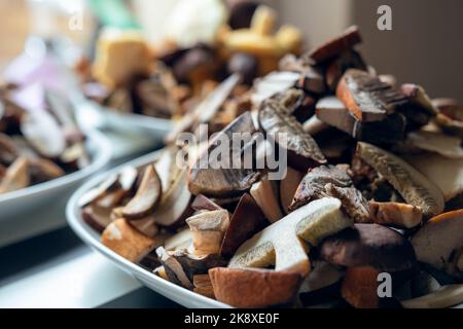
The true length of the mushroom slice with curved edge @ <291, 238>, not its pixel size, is 60 millimeters.
